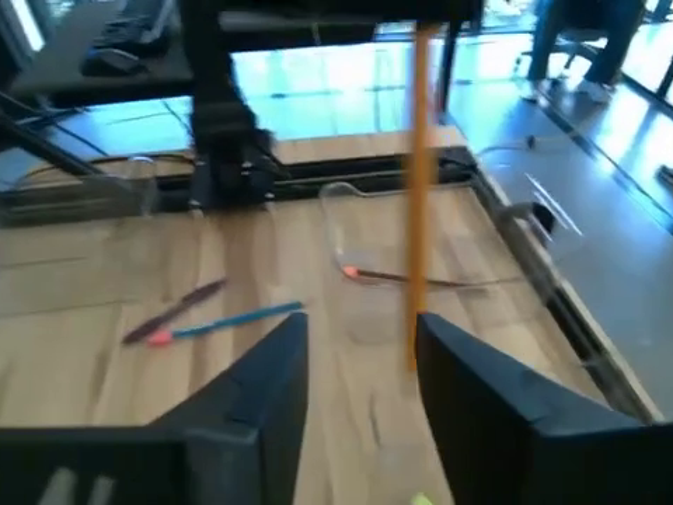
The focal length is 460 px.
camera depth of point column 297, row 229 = 63.4 centimeters
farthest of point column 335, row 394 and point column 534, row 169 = point column 534, row 169
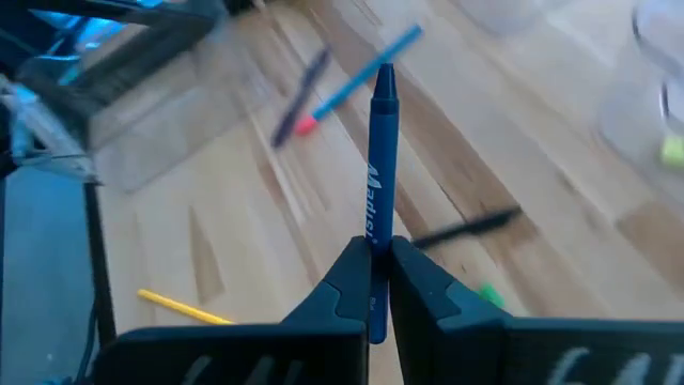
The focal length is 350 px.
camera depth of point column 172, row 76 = 47.6 centimeters
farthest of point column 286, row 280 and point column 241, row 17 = point column 241, row 17
